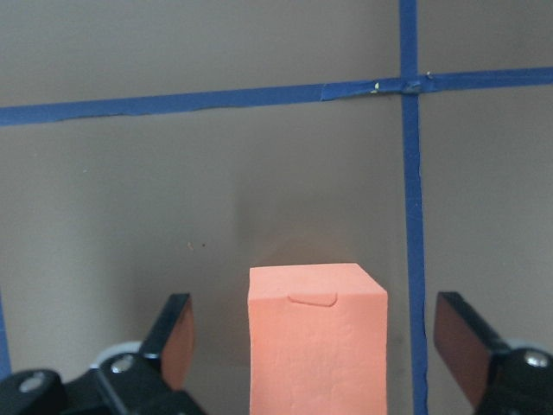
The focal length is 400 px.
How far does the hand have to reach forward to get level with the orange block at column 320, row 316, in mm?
6
